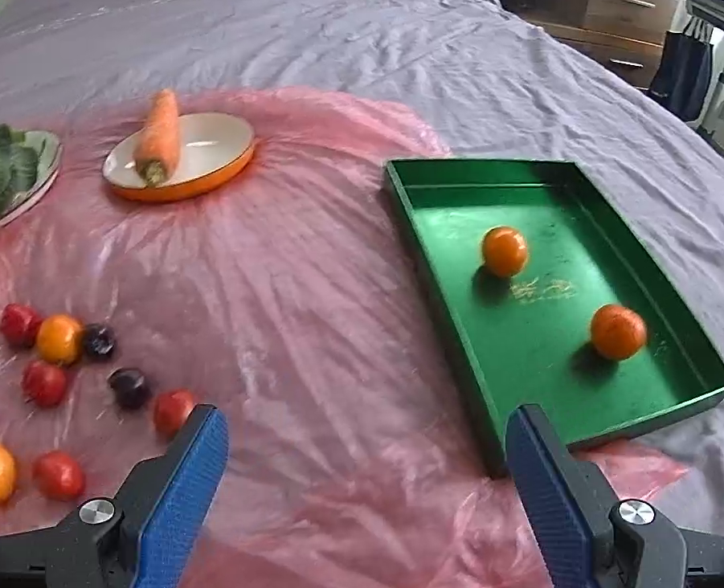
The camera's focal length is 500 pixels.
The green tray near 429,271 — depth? Around 361mm
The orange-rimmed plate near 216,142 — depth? Around 520mm
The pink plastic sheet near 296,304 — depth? Around 357mm
